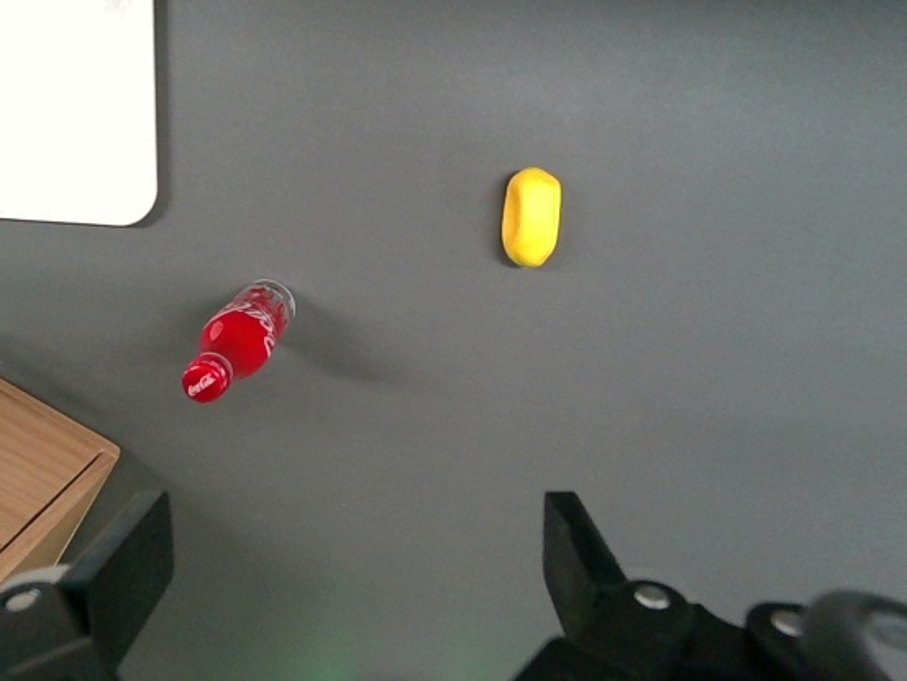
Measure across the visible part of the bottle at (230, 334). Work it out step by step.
Actual size ~ 5.1 cm
Edge pixels: (212, 317), (261, 365)
Apparent size = sqrt((261 - 212)**2 + (365 - 317)**2) = 69 px
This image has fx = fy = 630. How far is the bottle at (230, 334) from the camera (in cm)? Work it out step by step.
Distance = focal length * actual size / apparent size = 630 * 5.1 / 69 = 46.6 cm
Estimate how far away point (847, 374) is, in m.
0.590
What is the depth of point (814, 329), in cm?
58.0
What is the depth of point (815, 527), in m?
0.627
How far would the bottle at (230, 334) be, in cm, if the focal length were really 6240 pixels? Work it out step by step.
Distance = focal length * actual size / apparent size = 6240 * 5.1 / 69 = 461.2 cm
